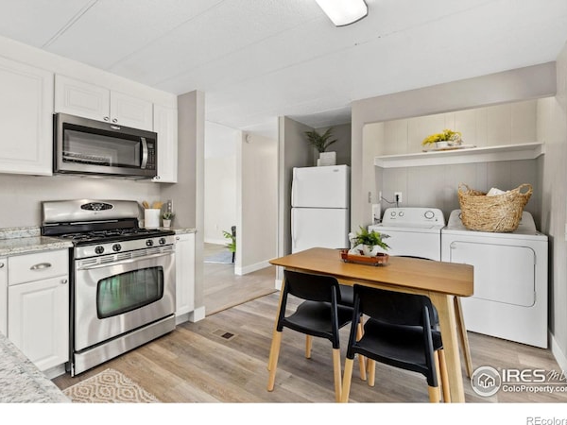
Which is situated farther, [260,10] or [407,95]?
[407,95]

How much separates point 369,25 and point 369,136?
161cm

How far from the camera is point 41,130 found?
7.35ft

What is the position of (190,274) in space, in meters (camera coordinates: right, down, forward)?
(-0.92, 0.61, 3.00)

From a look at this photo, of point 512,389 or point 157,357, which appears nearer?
point 512,389

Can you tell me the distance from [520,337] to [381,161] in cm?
222

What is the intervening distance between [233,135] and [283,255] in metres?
2.38

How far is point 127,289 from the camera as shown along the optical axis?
2.43 meters

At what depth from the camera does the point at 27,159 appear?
7.15ft

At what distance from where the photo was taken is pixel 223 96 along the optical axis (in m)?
3.24

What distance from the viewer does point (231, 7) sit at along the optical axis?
5.70 feet

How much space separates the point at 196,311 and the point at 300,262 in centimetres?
150

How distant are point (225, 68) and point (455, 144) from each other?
245cm

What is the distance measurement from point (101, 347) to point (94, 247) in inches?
29.0

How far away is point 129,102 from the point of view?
278 centimetres

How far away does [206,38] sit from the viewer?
2.07 meters

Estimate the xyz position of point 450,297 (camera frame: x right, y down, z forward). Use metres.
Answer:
(0.85, 0.44, 1.54)

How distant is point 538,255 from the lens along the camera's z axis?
245cm

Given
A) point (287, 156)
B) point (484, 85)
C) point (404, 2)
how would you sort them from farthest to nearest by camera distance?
point (287, 156), point (484, 85), point (404, 2)

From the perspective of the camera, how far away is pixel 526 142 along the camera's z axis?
9.96ft

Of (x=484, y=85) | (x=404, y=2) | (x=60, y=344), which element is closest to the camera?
(x=404, y=2)

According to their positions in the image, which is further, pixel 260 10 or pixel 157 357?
pixel 157 357

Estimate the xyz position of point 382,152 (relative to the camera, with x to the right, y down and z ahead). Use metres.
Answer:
(1.27, -0.77, 3.88)
